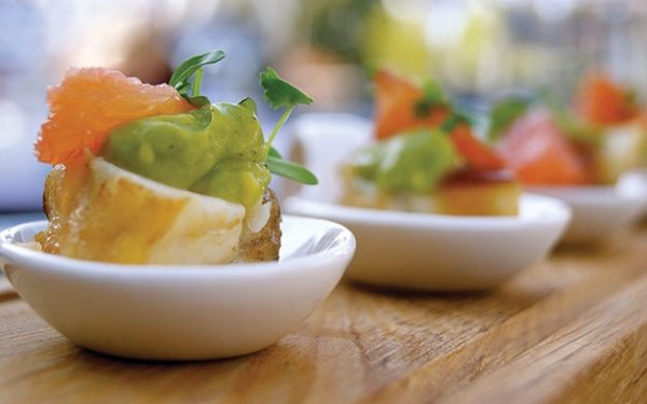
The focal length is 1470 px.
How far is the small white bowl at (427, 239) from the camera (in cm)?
35.5
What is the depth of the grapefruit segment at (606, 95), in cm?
55.4
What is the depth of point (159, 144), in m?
0.28
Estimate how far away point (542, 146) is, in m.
0.48
